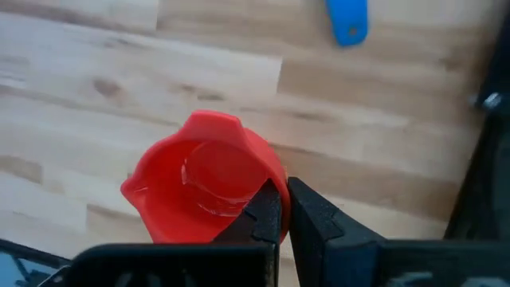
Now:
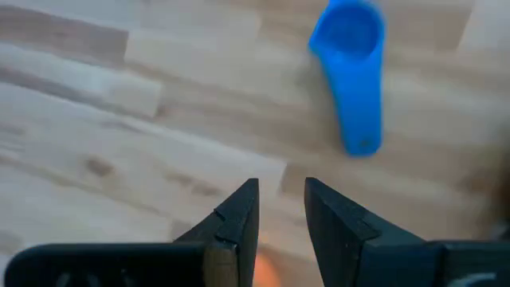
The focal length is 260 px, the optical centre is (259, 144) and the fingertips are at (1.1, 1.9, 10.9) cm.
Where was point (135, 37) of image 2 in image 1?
out of view
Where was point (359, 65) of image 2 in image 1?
out of view
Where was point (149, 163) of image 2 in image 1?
[153, 77]
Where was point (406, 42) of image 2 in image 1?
out of view
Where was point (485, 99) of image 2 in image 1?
out of view
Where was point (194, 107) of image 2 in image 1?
[192, 17]
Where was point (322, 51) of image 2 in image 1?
out of view
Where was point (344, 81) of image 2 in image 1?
out of view
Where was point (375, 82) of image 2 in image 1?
out of view
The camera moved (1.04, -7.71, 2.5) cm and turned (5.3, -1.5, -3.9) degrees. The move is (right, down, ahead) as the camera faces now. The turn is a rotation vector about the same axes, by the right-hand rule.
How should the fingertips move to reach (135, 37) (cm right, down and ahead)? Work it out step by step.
Match in image 1: out of view, so can't triangulate
Depth ~ 27.0 cm
Right of the camera ~ -13.0 cm
Down from the camera ~ -11.3 cm
From the fingertips = (right, down, depth) - fingertips = (-13.0, -11.3, 27.0) - (1.1, 1.9, 10.9) = (-14.1, -13.2, 16.1) cm
Would the fingertips close on that exact spot? no
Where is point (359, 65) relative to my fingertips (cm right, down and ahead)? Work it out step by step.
Match in image 1: out of view, so can't triangulate
Depth ~ 21.0 cm
Right of the camera = (x - centre x) * depth / focal length = (359 - 259) * 21.0 / 260 = 8.1 cm
Down from the camera = (y - centre y) * depth / focal length = (65 - 144) * 21.0 / 260 = -6.4 cm
From the fingertips = (right, down, depth) - fingertips = (8.1, -6.4, 21.0) - (1.1, 1.9, 10.9) = (7.0, -8.3, 10.1) cm
Would the fingertips close on that exact spot? no
